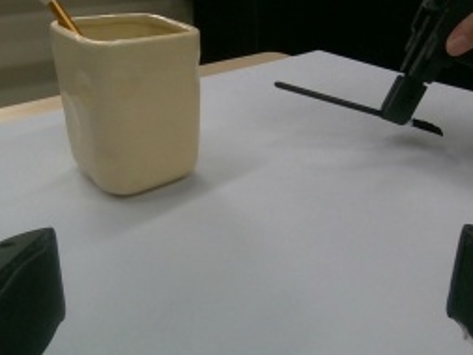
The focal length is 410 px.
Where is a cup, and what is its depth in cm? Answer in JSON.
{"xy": [126, 101], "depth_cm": 25.3}
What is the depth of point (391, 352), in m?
0.199
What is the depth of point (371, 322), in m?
0.214
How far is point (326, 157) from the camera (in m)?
0.365
